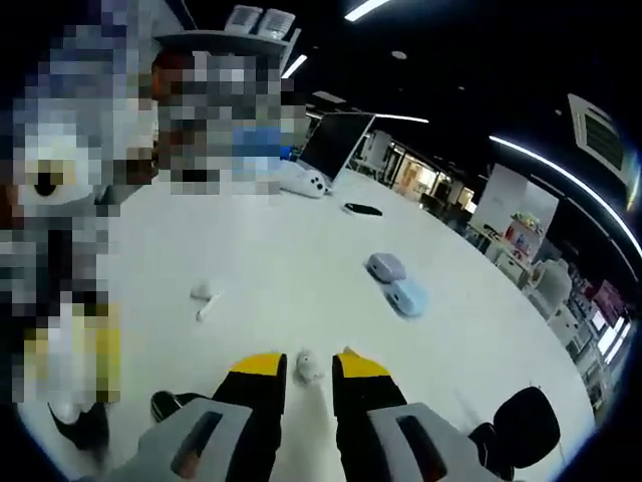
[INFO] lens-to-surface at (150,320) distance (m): 0.11
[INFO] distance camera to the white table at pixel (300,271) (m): 0.23
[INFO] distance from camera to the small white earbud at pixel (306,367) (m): 0.13
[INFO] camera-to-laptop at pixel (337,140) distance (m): 0.56
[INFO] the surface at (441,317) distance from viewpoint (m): 0.23
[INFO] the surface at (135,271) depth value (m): 0.14
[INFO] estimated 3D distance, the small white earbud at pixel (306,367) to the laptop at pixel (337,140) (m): 0.61
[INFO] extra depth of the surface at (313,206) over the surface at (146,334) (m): 0.32
